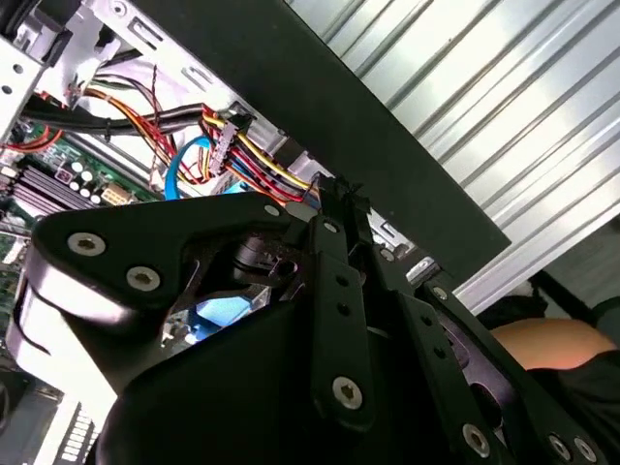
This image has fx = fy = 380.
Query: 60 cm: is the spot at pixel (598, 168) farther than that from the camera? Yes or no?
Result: no
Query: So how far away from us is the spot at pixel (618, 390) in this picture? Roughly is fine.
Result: 59 cm
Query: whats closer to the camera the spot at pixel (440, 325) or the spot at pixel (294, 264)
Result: the spot at pixel (440, 325)
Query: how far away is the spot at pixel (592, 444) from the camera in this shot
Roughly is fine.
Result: 8 cm
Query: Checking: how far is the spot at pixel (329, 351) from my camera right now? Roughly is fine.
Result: 7 cm
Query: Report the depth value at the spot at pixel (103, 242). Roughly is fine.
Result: 7 cm
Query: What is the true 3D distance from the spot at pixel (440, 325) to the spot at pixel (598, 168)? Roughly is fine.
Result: 42 cm
